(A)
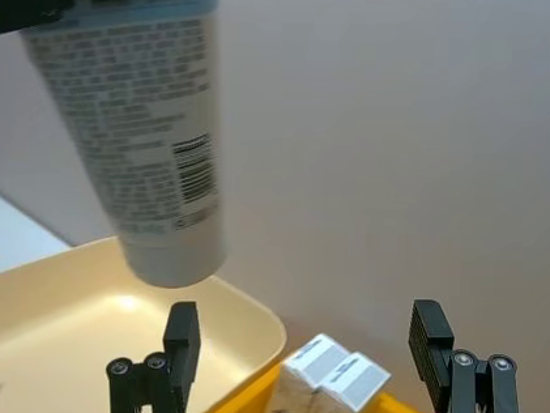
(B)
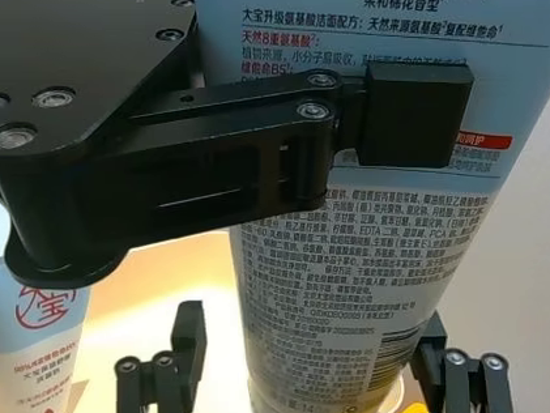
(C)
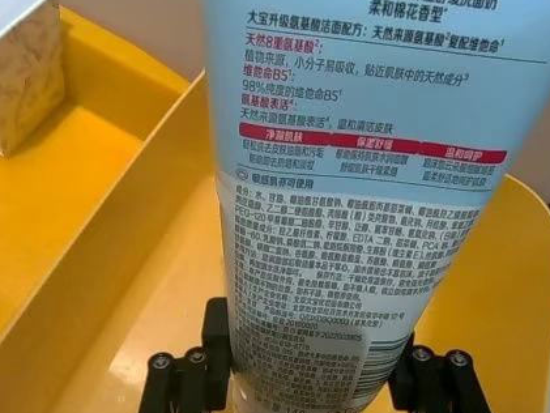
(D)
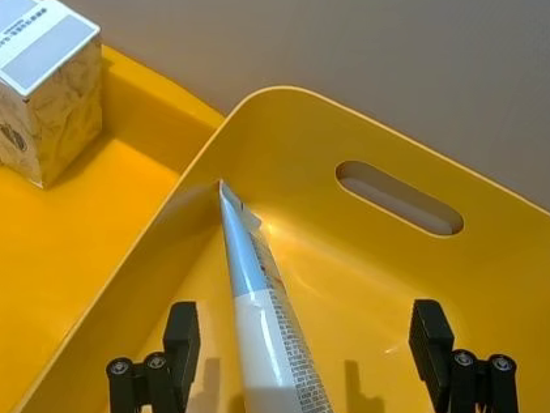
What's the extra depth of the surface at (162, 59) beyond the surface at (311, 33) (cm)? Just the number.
6.0
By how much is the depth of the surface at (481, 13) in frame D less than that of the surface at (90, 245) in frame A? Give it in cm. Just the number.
35.7
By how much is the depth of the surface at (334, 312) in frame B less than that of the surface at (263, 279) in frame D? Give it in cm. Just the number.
9.3
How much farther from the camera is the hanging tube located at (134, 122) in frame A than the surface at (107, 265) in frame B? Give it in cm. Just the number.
8.8
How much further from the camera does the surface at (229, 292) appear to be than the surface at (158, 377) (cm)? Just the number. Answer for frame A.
39.1
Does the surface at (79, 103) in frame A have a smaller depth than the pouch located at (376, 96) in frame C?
no
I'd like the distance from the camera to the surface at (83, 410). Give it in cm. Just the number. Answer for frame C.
27.4
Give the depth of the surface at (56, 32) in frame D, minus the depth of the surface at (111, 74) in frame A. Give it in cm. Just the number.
11.0
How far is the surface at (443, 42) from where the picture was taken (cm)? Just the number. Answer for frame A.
36.4
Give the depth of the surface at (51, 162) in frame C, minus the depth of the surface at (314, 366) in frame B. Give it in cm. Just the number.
19.5
